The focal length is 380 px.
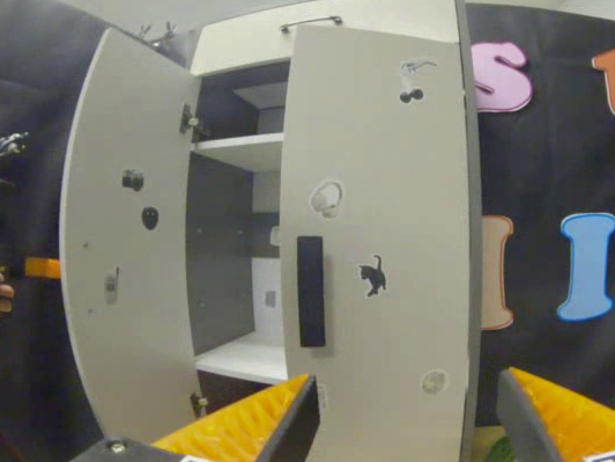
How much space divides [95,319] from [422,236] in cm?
48.1

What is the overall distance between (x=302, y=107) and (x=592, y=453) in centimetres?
51.0

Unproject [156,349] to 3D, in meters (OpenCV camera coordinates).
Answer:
(-0.261, 0.216, 0.555)

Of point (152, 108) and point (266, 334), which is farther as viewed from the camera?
point (266, 334)

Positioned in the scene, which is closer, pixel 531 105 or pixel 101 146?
pixel 101 146

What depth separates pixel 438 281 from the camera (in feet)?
1.629

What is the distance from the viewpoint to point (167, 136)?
583 millimetres

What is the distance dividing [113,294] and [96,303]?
0.127 feet

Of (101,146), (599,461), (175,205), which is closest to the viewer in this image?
(599,461)

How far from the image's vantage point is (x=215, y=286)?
0.758 metres

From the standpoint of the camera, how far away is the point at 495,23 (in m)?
0.802

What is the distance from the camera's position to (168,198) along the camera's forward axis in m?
0.602

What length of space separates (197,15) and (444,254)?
9.266 ft

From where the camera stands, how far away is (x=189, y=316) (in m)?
0.653

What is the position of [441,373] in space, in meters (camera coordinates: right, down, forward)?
(0.189, 0.246, 0.492)

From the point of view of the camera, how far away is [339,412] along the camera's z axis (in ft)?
1.699

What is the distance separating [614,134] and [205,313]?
111.0 centimetres

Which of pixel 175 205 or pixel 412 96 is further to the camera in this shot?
pixel 175 205

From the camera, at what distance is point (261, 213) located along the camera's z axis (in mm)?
912

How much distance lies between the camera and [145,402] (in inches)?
19.69

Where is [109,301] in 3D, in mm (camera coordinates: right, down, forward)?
(-289, 110, 467)

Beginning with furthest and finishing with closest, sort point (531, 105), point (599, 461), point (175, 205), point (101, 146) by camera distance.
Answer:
point (531, 105) > point (175, 205) > point (101, 146) > point (599, 461)

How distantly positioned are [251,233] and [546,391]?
840 mm
